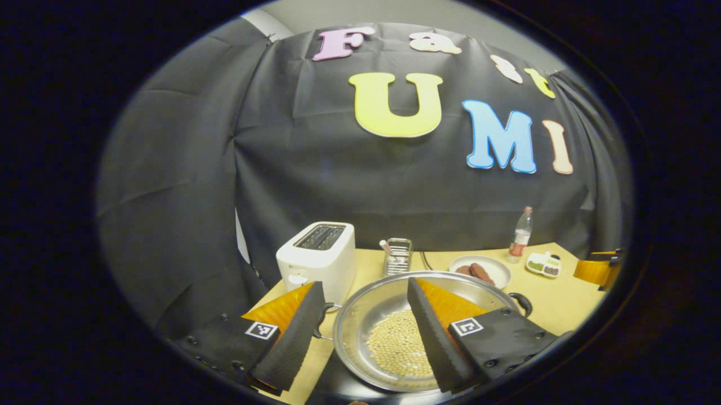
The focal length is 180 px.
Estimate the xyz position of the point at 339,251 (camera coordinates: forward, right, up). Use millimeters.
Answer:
(366, -43, -108)

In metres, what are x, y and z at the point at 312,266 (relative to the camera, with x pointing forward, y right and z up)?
(0.311, -0.089, -0.126)

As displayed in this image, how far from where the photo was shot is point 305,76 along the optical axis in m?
0.542

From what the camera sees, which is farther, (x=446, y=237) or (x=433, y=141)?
(x=446, y=237)

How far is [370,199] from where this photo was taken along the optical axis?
25.46 inches

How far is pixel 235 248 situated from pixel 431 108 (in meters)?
0.975

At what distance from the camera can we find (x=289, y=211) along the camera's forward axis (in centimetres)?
68.5

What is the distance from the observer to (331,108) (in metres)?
0.571

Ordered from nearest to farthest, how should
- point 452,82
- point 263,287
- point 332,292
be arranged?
point 332,292, point 452,82, point 263,287

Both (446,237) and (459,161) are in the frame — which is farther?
(446,237)

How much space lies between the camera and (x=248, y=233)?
2.269ft

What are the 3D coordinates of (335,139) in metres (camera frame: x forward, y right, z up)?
(0.599, -0.086, 0.272)

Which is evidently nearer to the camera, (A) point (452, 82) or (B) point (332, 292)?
(B) point (332, 292)

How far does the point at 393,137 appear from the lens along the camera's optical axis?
57.9cm

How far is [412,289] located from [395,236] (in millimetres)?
558

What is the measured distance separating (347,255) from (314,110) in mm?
587

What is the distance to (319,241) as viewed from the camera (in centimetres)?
40.6

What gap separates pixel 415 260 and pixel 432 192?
0.289 meters

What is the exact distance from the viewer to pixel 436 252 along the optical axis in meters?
0.658

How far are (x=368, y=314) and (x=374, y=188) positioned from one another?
0.471 metres

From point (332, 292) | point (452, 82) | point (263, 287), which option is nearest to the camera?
point (332, 292)

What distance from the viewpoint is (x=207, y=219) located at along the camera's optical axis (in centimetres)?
46.7

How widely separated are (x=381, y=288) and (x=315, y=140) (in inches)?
22.78
